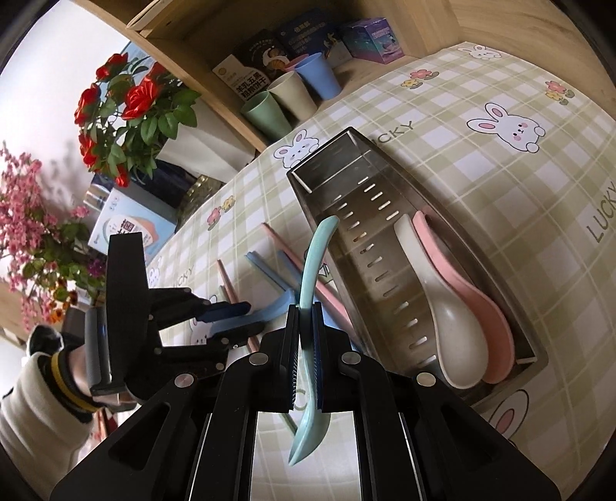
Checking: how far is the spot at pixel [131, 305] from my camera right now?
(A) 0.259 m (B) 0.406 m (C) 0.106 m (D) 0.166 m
C
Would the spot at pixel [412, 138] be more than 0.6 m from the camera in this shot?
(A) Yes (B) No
B
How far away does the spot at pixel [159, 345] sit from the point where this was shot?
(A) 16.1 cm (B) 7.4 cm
A
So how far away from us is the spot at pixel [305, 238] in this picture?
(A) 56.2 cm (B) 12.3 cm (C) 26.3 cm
C
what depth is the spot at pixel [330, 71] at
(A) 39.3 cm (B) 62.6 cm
A
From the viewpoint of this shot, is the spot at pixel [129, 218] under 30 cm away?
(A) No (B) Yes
A
